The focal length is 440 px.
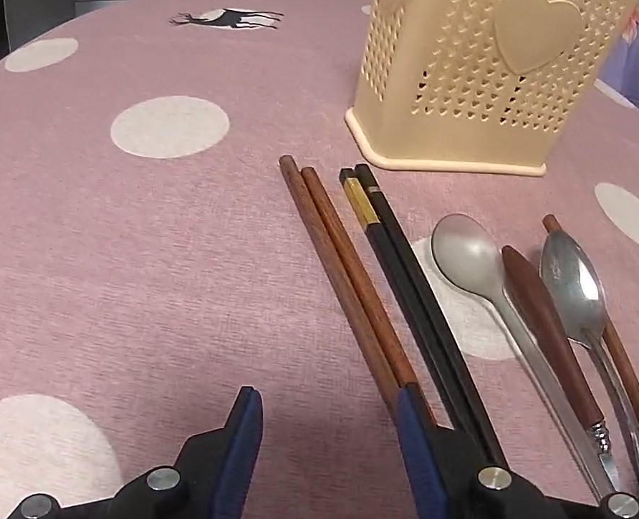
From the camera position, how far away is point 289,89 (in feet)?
0.927

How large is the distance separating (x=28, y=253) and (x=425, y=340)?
17.2 centimetres

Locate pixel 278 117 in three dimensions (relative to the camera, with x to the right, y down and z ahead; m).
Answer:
(-0.025, -0.086, 0.256)

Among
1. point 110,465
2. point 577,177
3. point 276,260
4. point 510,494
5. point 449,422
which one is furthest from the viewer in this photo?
point 577,177

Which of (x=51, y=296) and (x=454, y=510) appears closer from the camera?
(x=454, y=510)

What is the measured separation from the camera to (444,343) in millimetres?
161

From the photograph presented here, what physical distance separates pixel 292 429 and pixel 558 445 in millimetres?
103

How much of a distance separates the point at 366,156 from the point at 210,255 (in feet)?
0.355

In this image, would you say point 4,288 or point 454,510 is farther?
point 4,288

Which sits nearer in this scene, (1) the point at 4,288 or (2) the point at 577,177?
(1) the point at 4,288

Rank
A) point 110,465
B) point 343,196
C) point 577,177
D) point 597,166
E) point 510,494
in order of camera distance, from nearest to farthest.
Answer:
point 510,494 → point 110,465 → point 343,196 → point 577,177 → point 597,166

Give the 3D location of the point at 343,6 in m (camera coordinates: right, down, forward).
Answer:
(0.026, -0.292, 0.446)

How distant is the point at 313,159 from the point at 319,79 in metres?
0.103

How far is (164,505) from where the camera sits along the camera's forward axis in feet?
0.217

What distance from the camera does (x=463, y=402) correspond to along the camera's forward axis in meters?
0.145

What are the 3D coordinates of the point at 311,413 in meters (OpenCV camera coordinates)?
(-0.003, 0.051, 0.140)

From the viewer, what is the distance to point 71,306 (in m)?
0.150

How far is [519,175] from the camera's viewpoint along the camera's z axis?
25.9cm

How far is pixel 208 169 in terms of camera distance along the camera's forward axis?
214 millimetres

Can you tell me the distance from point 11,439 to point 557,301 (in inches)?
8.88

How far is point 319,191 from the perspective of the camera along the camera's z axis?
0.677 feet

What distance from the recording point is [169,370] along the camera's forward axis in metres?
0.141

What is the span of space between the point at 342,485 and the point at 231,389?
49 mm
